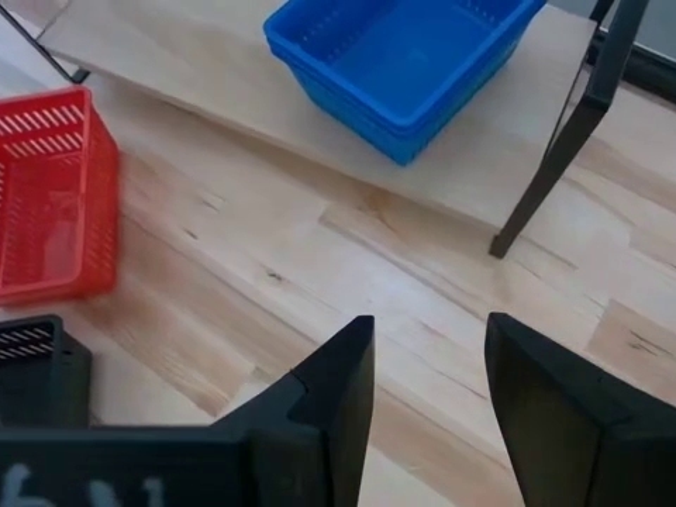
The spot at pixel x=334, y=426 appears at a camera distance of 62mm.
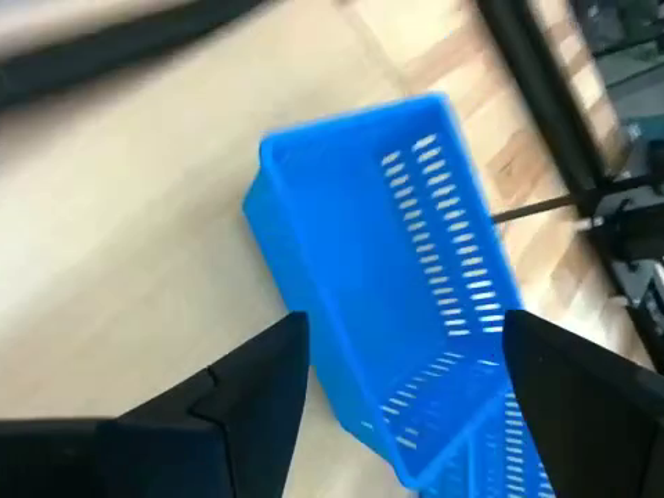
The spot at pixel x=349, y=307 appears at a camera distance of 254mm.
